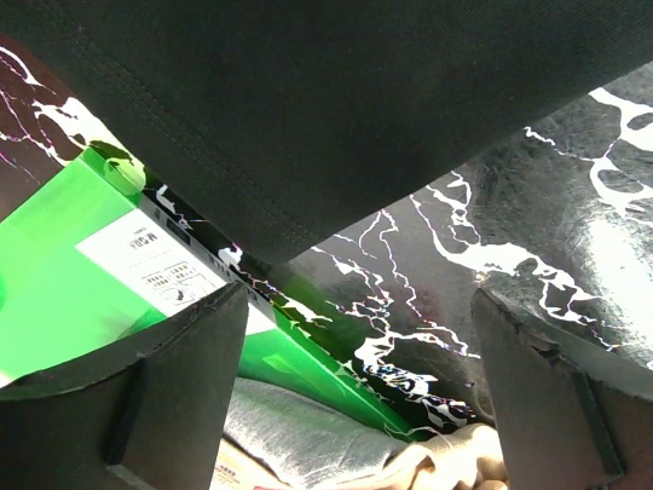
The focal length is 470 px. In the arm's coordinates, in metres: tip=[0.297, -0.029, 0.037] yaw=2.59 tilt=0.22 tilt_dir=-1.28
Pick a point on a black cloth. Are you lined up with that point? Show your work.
Black cloth: pixel (295, 84)
Spot straight below the gripper: (374, 239)
Offset right in the image ≈ -0.023 m
Offset up in the image ≈ 0.057 m
Image right, in the arm's axes = (cos(yaw), sin(yaw)) = (cos(2.59), sin(2.59)) = (-0.852, 0.524)
Image up, in the arm's axes = (-sin(yaw), cos(yaw)) = (-0.524, -0.852)
Move = offset right * image right + offset up * image up = -0.023 * (-0.852, 0.524) + 0.057 * (-0.524, -0.852) = (-0.010, -0.061) m
Target = tip + move = (0.297, -0.029) + (-0.010, -0.061) = (0.287, -0.090) m
Length of the move = sqrt((-0.010)^2 + (-0.061)^2) = 0.062 m
Lined up (within 0.02 m)? 0.062 >= 0.02, so no
